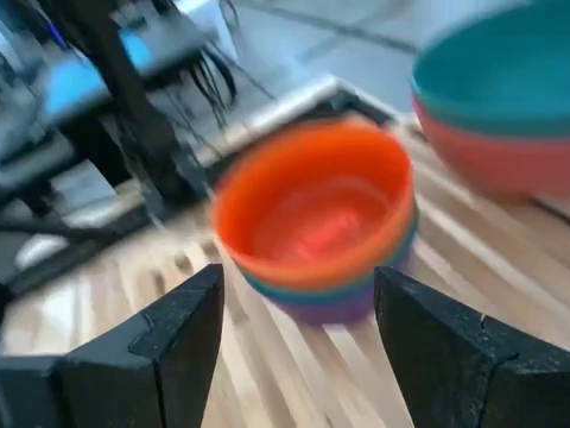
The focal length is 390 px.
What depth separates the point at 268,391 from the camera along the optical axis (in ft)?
0.77

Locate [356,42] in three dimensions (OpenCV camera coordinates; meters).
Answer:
(0.535, -1.286, 2.931)

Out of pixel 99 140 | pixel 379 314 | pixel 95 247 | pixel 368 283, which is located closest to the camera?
pixel 379 314

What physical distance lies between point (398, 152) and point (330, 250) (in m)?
0.08

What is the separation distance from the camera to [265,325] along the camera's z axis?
271 millimetres

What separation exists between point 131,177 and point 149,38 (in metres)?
0.45

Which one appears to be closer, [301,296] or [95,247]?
[301,296]

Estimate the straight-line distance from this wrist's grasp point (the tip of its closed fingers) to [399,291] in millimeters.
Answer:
28

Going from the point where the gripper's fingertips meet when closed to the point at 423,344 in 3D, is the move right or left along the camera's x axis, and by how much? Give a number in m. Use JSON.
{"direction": "right", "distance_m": 0.023}

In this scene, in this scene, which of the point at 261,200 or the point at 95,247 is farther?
the point at 95,247

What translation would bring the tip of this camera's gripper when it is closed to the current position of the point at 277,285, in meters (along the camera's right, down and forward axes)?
(-0.010, 0.020, 0.103)

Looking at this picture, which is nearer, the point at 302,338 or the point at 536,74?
the point at 302,338

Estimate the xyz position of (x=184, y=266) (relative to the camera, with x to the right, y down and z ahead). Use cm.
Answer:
(-9.0, 4.7, 34.2)

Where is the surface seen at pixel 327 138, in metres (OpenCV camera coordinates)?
(0.028, -0.051, 0.266)

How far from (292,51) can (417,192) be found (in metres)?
3.17

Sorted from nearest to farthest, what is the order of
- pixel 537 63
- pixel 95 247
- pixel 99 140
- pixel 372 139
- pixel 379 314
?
pixel 379 314
pixel 372 139
pixel 537 63
pixel 95 247
pixel 99 140

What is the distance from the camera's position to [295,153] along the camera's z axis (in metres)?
0.27

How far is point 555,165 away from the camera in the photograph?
8.64 inches

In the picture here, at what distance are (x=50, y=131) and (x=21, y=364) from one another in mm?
1233

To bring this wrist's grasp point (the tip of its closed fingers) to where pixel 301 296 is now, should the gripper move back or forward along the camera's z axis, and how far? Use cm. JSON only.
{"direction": "forward", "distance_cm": 10.3}

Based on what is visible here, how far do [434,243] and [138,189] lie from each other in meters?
0.69

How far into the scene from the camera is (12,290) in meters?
0.69

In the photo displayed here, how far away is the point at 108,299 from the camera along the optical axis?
23.88 inches

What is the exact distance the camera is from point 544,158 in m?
0.21

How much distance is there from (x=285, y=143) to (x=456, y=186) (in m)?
0.14

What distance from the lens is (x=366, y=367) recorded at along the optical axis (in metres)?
0.23

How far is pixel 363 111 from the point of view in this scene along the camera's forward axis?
695 millimetres
